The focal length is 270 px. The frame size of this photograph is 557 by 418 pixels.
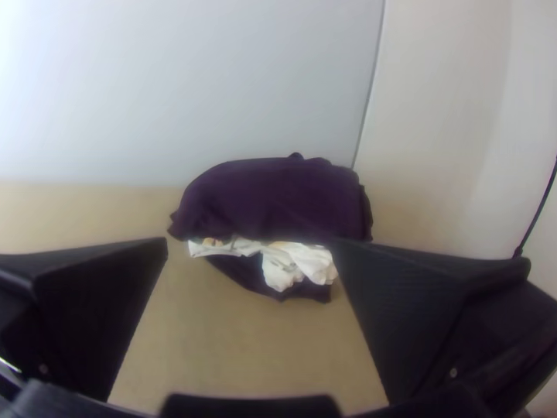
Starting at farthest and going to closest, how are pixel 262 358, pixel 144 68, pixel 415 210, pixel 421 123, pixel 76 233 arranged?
pixel 415 210
pixel 421 123
pixel 144 68
pixel 76 233
pixel 262 358

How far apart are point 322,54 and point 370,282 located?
0.706m

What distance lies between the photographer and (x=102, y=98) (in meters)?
0.504

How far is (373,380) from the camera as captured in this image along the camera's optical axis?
0.269 metres

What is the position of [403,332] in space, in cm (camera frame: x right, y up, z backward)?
(3.7, -3.7, -6.6)

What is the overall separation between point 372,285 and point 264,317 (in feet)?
0.945

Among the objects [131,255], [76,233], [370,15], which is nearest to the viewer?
[131,255]

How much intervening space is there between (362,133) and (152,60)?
2.134 feet

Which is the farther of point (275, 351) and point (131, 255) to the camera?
point (275, 351)

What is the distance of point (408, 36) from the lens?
66.3cm

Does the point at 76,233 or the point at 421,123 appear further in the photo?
the point at 421,123

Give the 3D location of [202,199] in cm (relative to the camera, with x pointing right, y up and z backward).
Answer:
(-9.9, 1.2, -33.8)

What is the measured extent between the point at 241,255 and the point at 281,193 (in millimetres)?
133

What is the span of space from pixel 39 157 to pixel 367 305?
0.827 m

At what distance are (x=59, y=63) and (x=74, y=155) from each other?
256mm

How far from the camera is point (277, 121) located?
695mm

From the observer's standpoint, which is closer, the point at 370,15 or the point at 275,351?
the point at 275,351

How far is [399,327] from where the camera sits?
0.068 metres

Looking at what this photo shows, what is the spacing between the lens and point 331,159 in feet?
2.675

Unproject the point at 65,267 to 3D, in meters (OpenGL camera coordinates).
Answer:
(-0.048, -0.015, -0.045)

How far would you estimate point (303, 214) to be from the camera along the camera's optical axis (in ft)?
1.090

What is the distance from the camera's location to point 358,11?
22.87 inches

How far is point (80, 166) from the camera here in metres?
0.568
